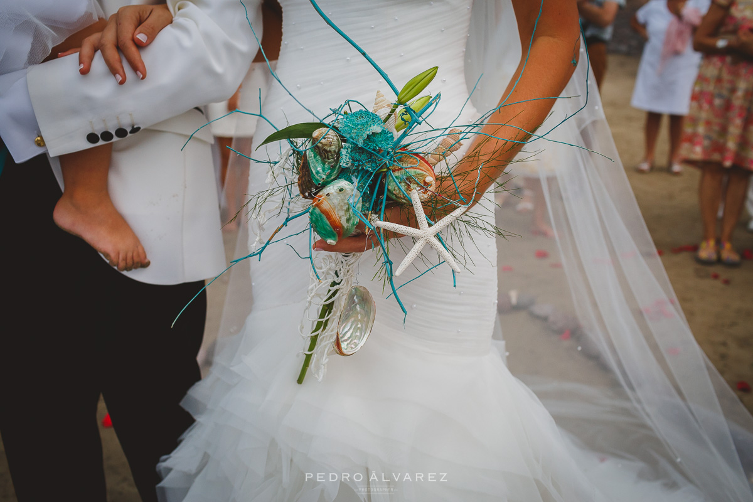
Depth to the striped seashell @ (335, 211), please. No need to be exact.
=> 785 mm.
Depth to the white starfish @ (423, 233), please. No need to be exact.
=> 818 mm.
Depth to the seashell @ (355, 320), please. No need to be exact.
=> 908 mm.
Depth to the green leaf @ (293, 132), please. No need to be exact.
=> 849 mm.
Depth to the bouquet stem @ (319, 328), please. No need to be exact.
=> 981 mm.
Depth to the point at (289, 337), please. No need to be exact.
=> 1080 mm.
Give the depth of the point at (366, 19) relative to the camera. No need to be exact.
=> 1017 mm.
